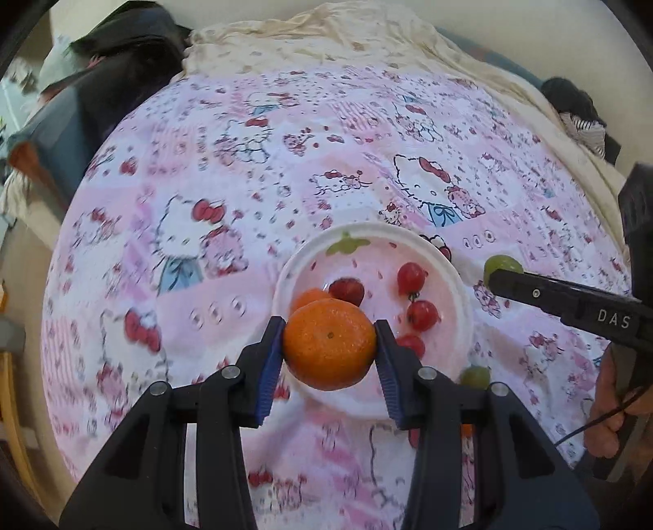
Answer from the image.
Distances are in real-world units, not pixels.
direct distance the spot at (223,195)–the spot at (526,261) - 41.1 cm
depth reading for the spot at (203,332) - 20.7 cm
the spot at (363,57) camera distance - 70.8 cm
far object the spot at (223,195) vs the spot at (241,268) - the spot at (223,195)
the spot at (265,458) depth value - 15.4 cm
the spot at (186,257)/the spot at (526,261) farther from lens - the spot at (526,261)
